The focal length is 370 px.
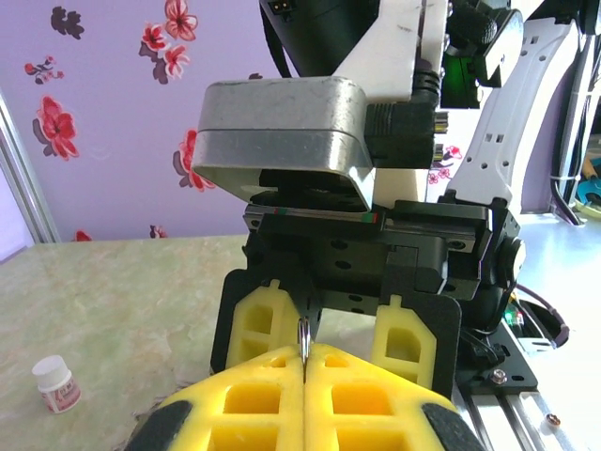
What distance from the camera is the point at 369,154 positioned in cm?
9.2

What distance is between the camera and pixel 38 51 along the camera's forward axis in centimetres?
65.0

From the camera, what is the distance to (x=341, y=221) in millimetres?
138

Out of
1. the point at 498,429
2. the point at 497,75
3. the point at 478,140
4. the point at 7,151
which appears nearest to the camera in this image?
the point at 497,75

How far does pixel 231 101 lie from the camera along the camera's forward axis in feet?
0.292

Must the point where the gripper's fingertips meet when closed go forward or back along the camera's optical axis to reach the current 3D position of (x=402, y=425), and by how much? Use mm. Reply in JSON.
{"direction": "back", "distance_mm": 37}

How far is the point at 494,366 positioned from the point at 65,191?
2.676 ft

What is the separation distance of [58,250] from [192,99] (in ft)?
1.286

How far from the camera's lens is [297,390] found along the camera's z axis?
0.068 m

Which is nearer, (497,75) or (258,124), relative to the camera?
(258,124)

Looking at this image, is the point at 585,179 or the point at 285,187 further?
the point at 585,179

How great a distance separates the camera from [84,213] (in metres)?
0.778

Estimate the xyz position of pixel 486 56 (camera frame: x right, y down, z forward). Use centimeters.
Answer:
(9.6, -8.7, 18.9)

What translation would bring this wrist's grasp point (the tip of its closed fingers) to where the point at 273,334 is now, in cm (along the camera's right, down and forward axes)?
(-1.1, 0.9, 3.4)

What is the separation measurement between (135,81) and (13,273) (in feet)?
1.313

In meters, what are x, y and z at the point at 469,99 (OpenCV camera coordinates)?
(0.095, -0.071, 0.206)

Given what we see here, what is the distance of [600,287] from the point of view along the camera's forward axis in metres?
0.464

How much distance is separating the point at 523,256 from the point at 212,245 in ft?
1.622

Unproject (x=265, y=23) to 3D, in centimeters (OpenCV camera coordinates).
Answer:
(-1.6, -8.9, 16.2)

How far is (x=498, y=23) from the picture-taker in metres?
0.200

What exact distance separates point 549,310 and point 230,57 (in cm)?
60.0

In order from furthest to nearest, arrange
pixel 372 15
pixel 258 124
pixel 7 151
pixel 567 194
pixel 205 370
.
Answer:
pixel 7 151
pixel 567 194
pixel 205 370
pixel 372 15
pixel 258 124

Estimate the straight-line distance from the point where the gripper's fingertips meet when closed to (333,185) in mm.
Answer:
49

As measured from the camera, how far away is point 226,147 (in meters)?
0.088

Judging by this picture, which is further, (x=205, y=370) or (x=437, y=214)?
(x=205, y=370)

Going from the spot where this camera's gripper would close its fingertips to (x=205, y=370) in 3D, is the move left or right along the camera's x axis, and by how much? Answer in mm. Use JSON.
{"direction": "left", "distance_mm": 104}

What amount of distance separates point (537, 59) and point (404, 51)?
0.336m
